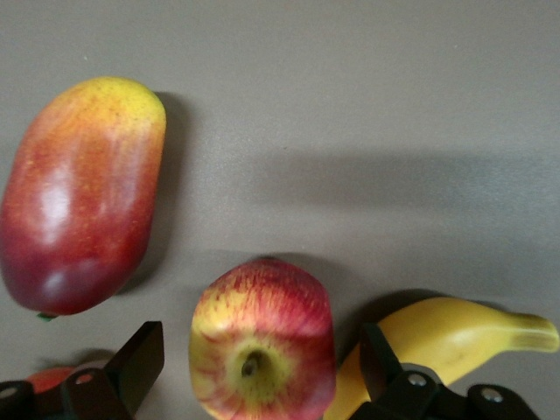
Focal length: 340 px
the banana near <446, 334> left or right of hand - right
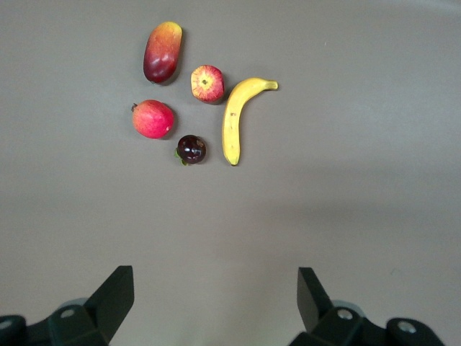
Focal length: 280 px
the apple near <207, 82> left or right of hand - left
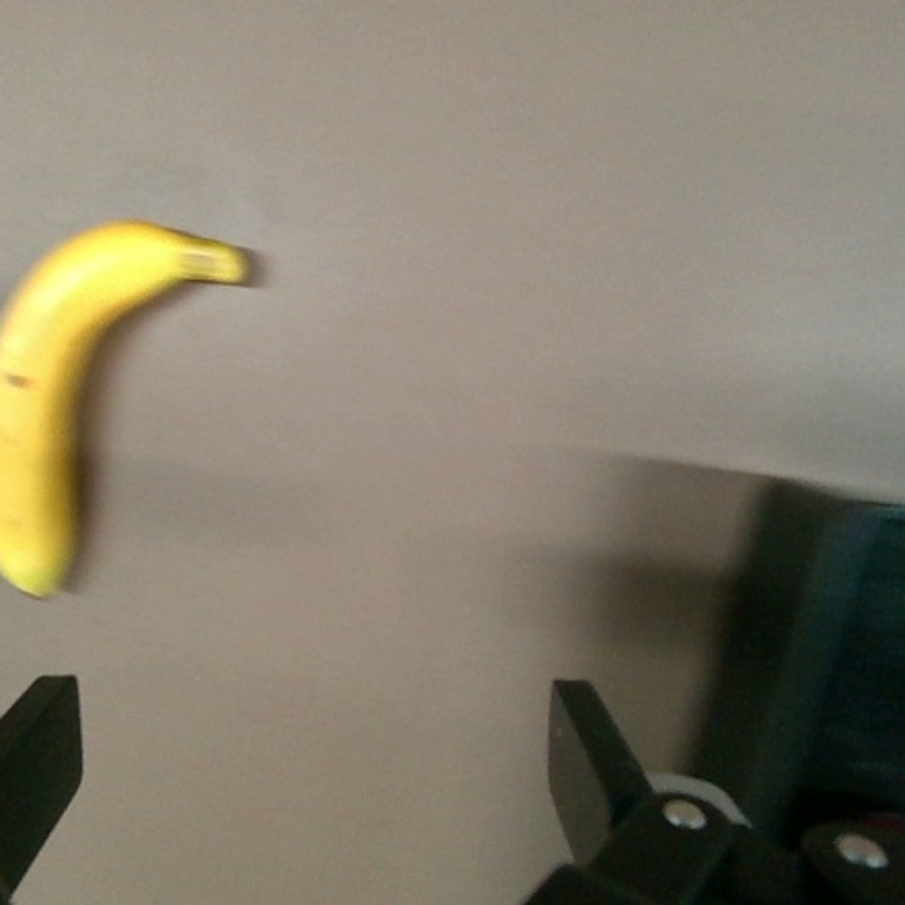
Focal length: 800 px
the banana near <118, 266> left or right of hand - left
